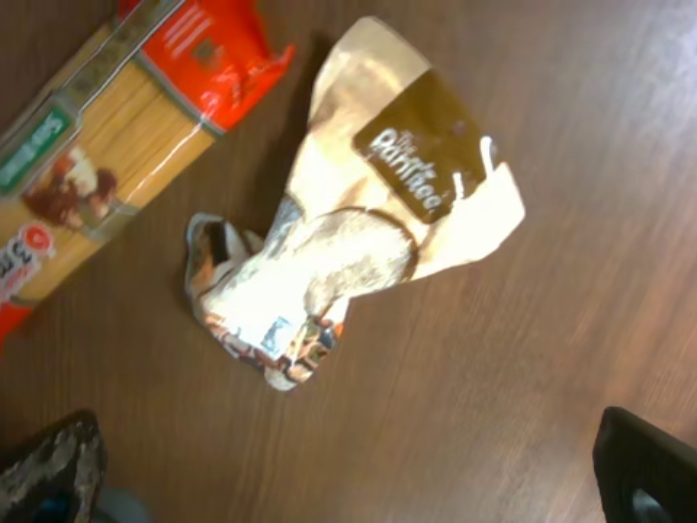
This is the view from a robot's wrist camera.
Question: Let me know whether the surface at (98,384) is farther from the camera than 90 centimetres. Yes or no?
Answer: no

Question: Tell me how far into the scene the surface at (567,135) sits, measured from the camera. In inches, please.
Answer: 11.0 inches

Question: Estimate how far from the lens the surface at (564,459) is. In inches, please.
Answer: 14.2 inches

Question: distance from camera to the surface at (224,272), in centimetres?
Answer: 28.8 centimetres

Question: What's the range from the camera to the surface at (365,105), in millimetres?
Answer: 258 millimetres

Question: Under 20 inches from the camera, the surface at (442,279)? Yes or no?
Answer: yes

